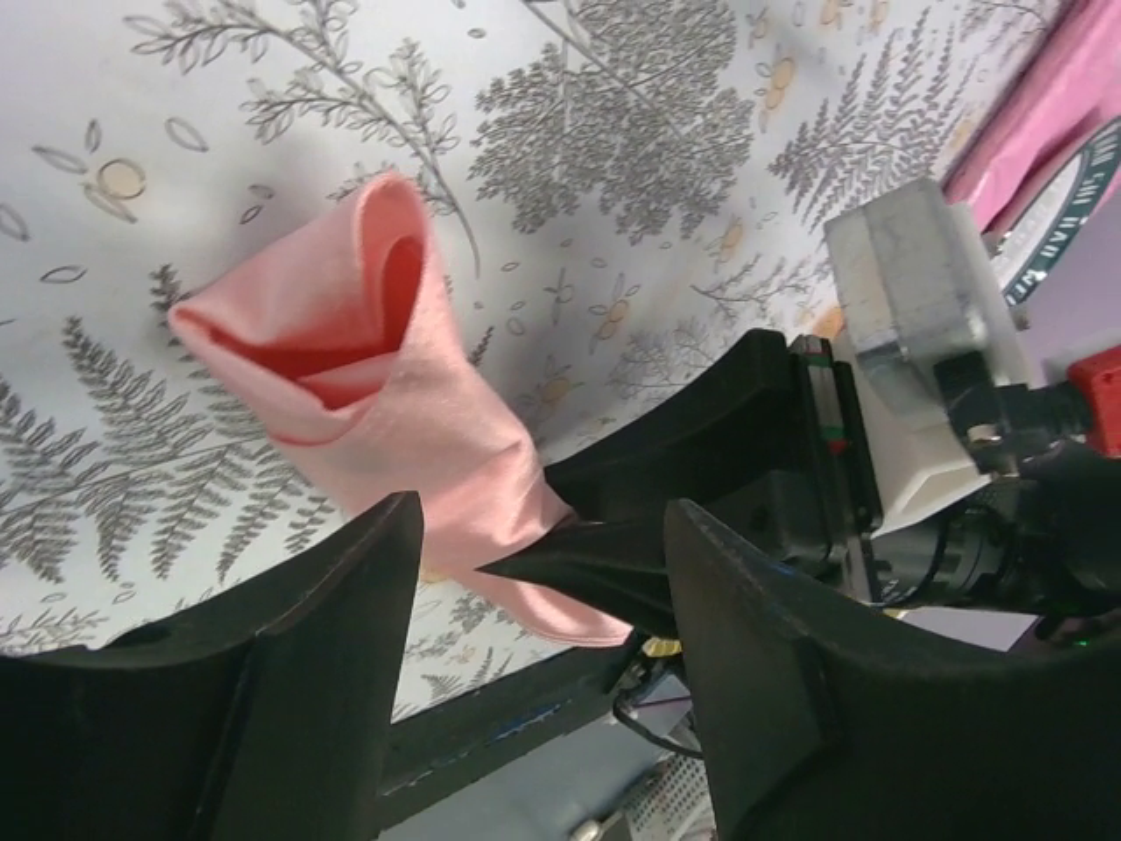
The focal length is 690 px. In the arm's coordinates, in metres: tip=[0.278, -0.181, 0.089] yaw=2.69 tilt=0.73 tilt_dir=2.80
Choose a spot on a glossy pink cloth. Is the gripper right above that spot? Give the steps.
Glossy pink cloth: pixel (328, 332)
Where the gripper would land: (454, 430)
Gap right in the image ≈ -0.020 m
Gap up in the image ≈ 0.036 m
Image right, in the arm's axes = (cos(yaw), sin(yaw)) = (cos(2.69), sin(2.69)) = (-0.900, 0.436)
Image up, in the arm's axes = (-sin(yaw), cos(yaw)) = (-0.436, -0.900)
Move = gap right × image right + gap up × image up = -0.020 × (-0.900, 0.436) + 0.036 × (-0.436, -0.900) = (0.002, -0.041) m
Target = tip + move = (0.278, -0.181) + (0.002, -0.041) = (0.280, -0.222) m
Distance to move = √(0.002² + (-0.041)²) = 0.041 m
Lined up (within 0.02 m)? 0.041 ≥ 0.02, so no
